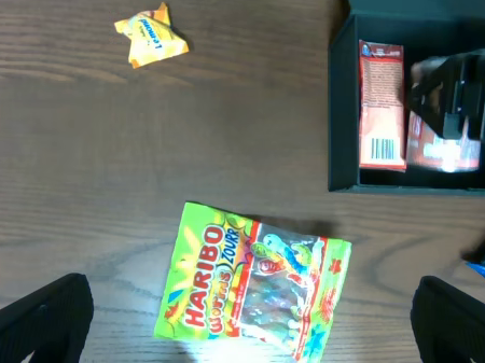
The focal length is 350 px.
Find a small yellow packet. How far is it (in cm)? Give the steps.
Position in the image: (158, 44)
Edges: (141, 12), (160, 59)
Size in the image = sqrt((160 - 141)^2 + (59 - 12)^2) = 51 px
Real size ≈ 5.8 cm
Depth = focal length * real size / size in the image = 350 * 5.8 / 51 = 39.8 cm
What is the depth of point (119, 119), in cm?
40.3
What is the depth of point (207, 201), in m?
0.40
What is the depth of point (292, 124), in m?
0.42
